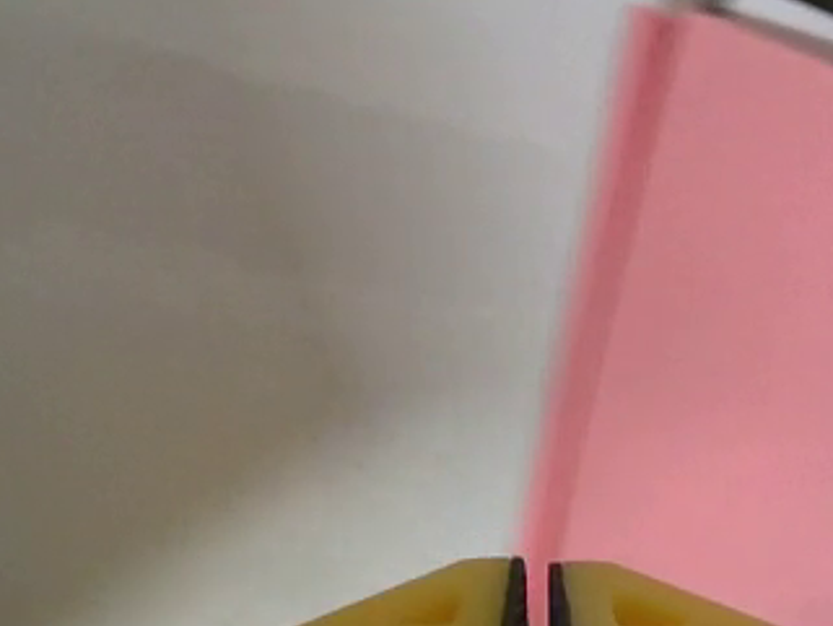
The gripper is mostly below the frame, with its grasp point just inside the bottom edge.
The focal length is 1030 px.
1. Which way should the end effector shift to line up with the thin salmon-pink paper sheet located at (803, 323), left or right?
right
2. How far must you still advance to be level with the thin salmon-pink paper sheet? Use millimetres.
56
